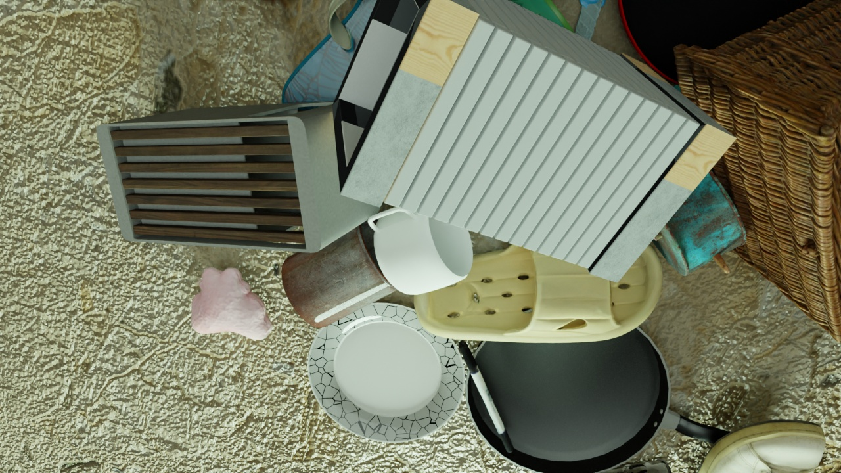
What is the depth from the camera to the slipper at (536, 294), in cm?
61.7
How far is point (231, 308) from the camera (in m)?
0.676
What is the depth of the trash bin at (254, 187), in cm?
58.3
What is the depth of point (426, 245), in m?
0.571
